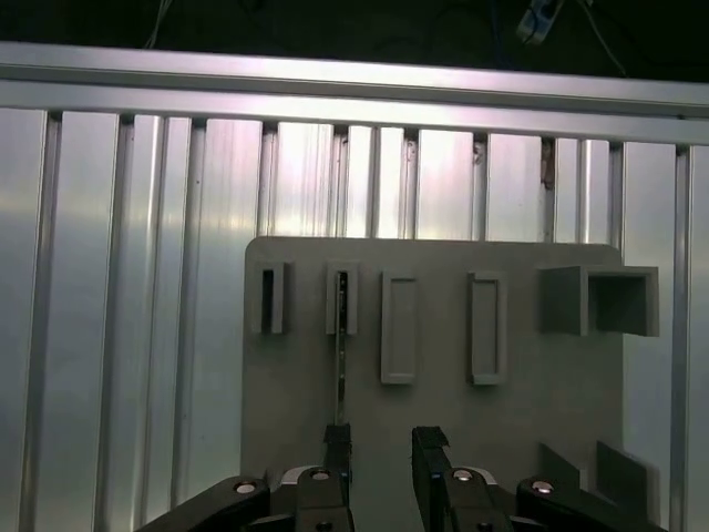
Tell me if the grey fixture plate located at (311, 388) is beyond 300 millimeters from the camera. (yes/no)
No
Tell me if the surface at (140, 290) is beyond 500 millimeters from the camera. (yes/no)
No
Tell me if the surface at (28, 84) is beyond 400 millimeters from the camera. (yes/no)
No
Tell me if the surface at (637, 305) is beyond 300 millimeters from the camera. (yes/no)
No
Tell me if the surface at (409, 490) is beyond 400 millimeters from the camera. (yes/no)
No
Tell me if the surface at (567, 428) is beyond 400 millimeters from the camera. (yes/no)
No
